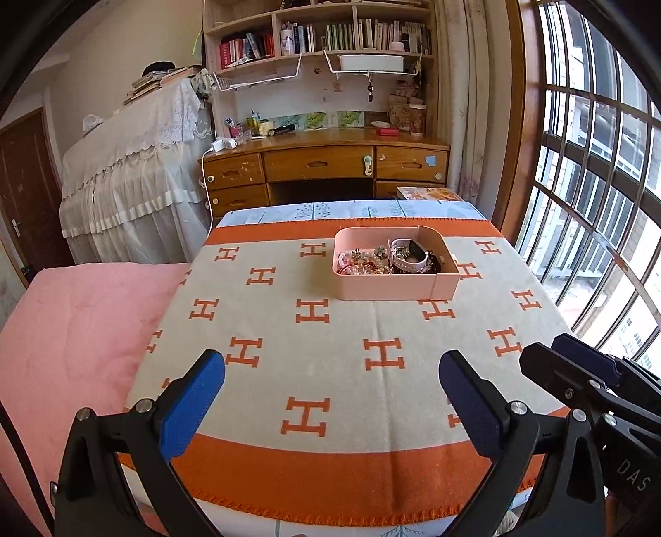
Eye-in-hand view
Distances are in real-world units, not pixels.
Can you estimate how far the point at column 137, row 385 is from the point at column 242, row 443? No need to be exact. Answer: 0.19 metres.
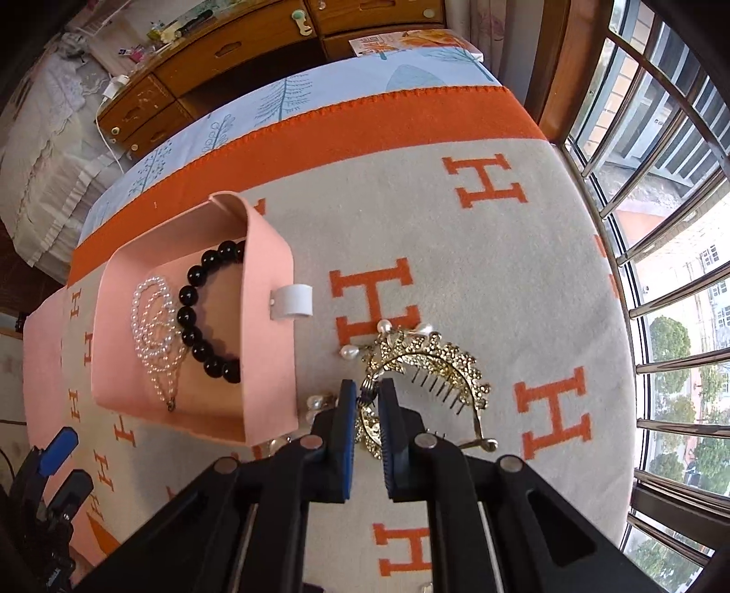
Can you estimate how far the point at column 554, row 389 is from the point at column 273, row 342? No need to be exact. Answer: 0.15 metres.
